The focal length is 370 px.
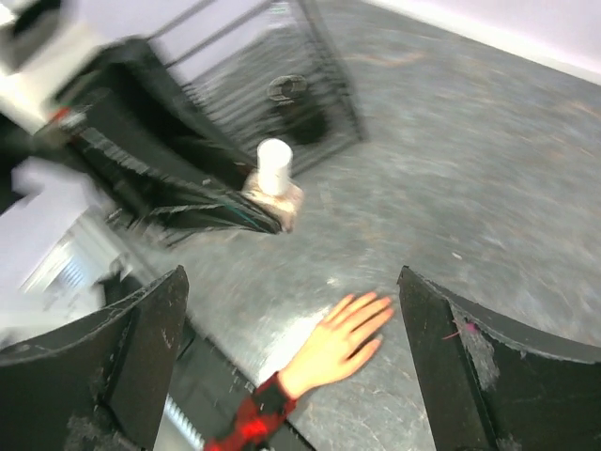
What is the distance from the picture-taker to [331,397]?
54.6 centimetres

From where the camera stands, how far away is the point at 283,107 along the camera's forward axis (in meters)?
0.598

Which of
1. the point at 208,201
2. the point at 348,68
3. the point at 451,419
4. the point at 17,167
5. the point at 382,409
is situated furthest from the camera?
the point at 348,68

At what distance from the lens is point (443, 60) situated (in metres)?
0.660

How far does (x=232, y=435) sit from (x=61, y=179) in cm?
59.4

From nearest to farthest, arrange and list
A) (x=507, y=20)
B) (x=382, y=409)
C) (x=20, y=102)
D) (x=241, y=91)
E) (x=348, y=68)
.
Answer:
(x=20, y=102) < (x=382, y=409) < (x=507, y=20) < (x=348, y=68) < (x=241, y=91)

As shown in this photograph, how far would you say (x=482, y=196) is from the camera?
568 mm

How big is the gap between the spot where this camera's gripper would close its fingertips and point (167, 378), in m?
0.058

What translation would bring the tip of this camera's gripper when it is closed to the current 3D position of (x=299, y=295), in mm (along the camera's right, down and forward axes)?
(2, 93, 459)

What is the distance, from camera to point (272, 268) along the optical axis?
0.637 m

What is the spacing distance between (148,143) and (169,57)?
682 mm

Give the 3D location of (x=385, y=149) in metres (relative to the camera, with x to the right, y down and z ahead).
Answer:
(0.152, -0.134, 0.642)

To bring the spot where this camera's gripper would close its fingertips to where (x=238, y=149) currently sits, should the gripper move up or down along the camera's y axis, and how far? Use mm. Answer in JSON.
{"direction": "up", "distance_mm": 68}

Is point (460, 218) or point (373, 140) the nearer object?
point (460, 218)

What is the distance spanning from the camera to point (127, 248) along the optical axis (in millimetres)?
746

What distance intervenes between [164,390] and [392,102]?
0.648 m

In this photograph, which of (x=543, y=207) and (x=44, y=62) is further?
(x=543, y=207)

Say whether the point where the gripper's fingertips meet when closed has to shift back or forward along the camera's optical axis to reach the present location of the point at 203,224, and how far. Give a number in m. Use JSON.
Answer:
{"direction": "forward", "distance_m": 0.086}

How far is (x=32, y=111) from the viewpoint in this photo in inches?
6.60

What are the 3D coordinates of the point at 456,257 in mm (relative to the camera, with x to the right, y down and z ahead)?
(238, 48, 552)

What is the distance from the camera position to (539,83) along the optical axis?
595 millimetres

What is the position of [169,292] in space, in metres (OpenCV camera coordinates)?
(-0.045, 0.023, 0.127)

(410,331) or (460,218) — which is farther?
(460,218)

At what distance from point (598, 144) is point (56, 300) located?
808 millimetres

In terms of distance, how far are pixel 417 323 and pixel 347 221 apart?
0.499 metres

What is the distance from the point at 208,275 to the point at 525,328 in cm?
62.8

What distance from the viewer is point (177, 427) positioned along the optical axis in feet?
1.973
